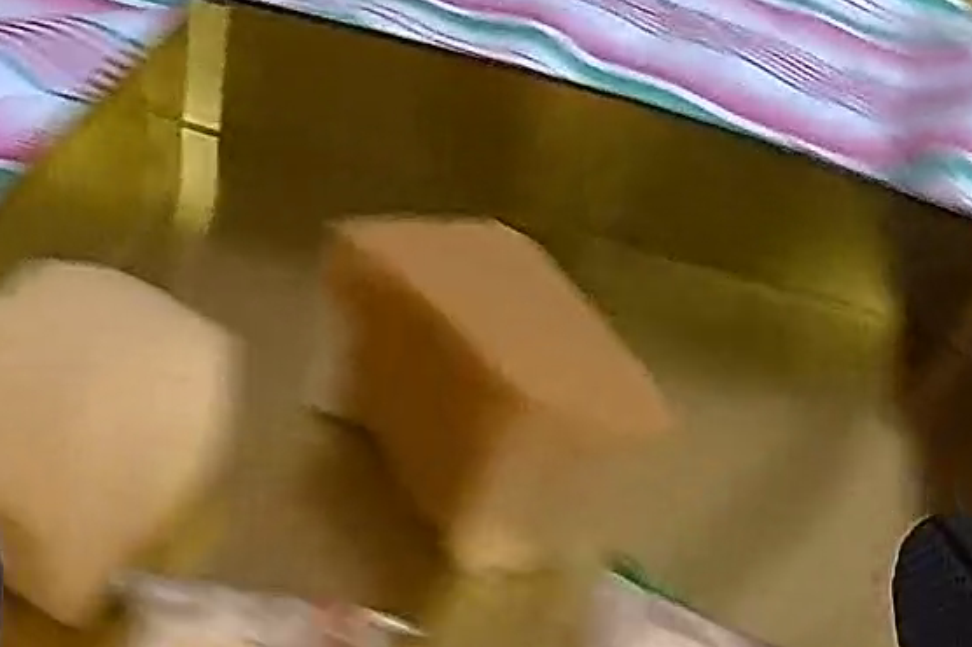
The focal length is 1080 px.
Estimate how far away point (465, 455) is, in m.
0.218
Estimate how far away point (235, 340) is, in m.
0.277
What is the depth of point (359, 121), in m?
0.330
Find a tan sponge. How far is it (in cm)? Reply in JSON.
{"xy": [485, 355], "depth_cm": 21.5}
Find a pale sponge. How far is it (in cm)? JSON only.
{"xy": [67, 434], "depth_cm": 19.5}
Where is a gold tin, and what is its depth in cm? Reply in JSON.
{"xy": [626, 182], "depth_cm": 32.3}
